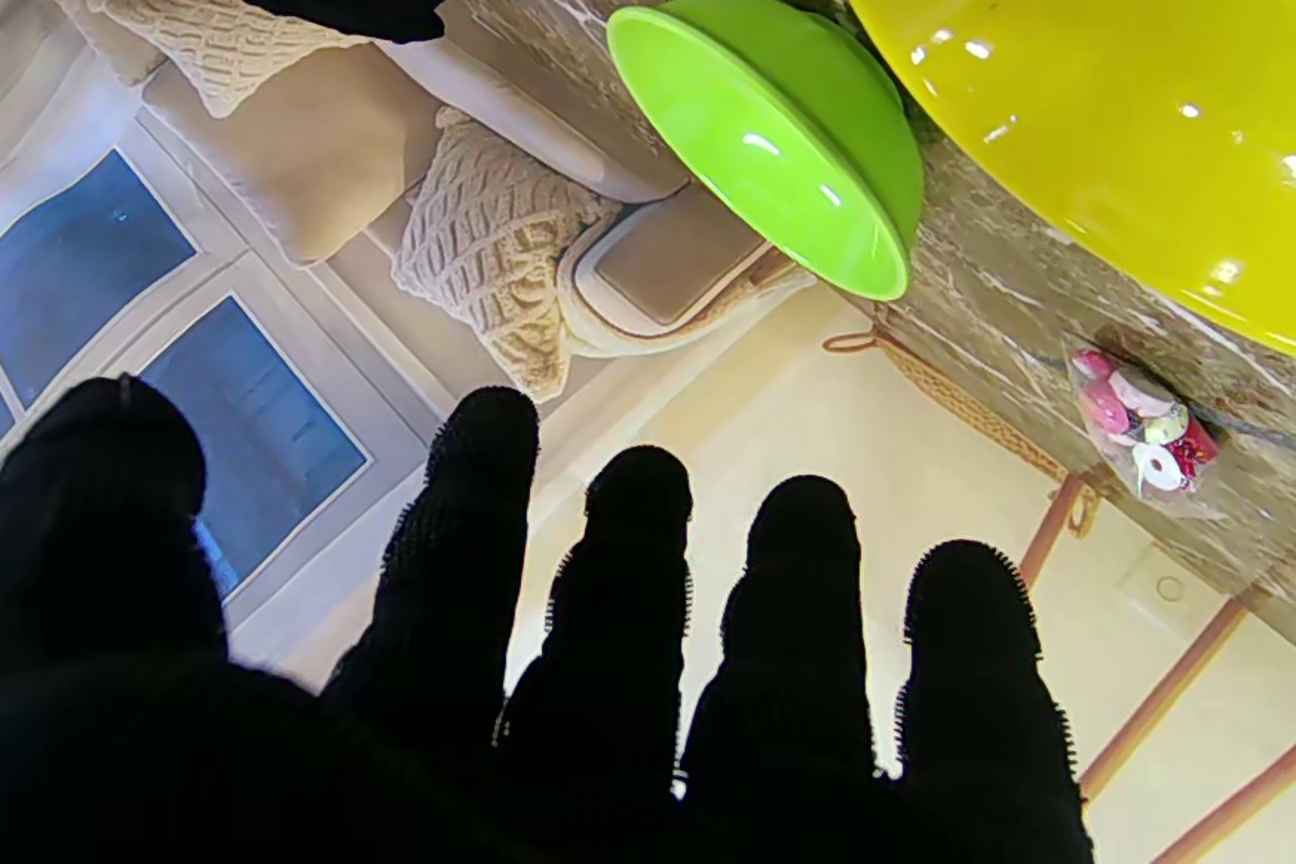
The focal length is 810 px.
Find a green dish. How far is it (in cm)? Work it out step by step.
Pixel: (759, 86)
Opposite edges: (669, 1), (912, 244)
Span in the image = sqrt((912 - 669)**2 + (244 - 1)**2) = 344 px
Actual span ~ 10.9 cm
Depth = focal length * actual span / span in the image = 810 * 10.9 / 344 = 25.7 cm
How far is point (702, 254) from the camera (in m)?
0.60
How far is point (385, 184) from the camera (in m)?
0.71
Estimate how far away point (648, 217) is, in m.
0.63
